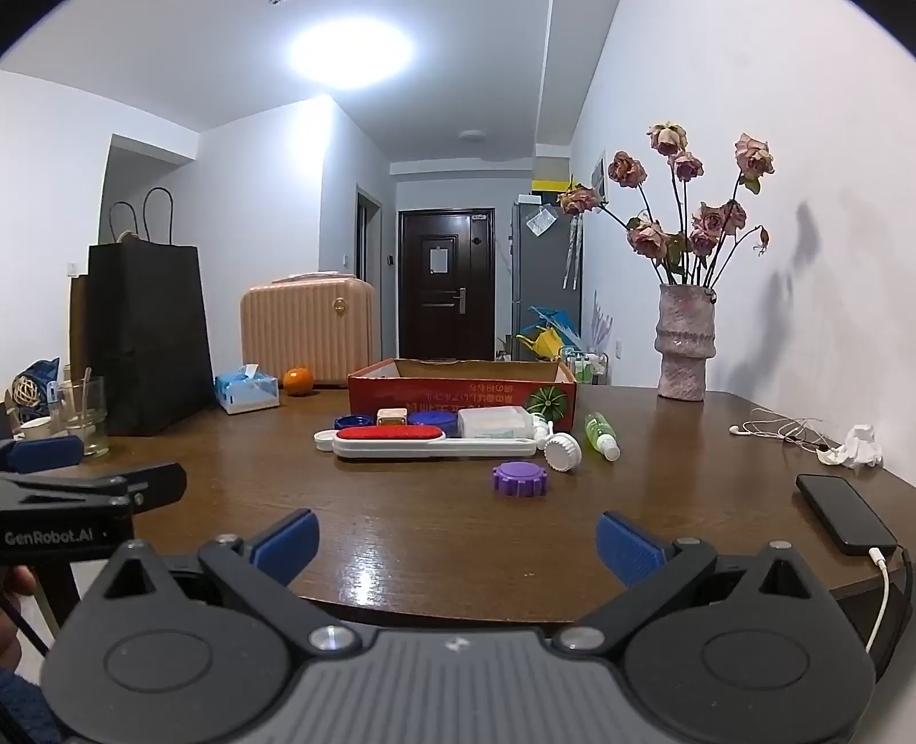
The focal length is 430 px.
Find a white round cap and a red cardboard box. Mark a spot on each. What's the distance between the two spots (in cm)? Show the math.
White round cap: at (563, 451), depth ~ 43.4 cm
Red cardboard box: at (458, 395), depth ~ 60.2 cm
Difference across the image ~ 12.6 cm
Depth difference = 60.2 - 43.4 = 16.8 cm
Distance = sqrt(difference across the image**2 + depth difference**2) = sqrt(12.6**2 + 16.8**2) = 21.0 cm
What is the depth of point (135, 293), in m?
0.511
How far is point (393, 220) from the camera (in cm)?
479.9
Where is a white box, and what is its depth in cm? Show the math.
Location: (496, 422)
Opposite edges: (458, 421), (532, 422)
Size in the image = sqrt((532 - 458)**2 + (422 - 421)**2) = 74 px
Physical size ~ 9.1 cm
Distance from the camera = focal length * physical size / size in the image = 430 * 9.1 / 74 = 52.9 cm
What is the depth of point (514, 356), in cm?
357.0
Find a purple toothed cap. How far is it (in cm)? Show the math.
Location: (520, 478)
Opposite edges: (493, 479), (547, 479)
Size in the image = 547 - 493 = 54 px
Physical size ~ 5.2 cm
Distance from the camera = focal length * physical size / size in the image = 430 * 5.2 / 54 = 41.4 cm
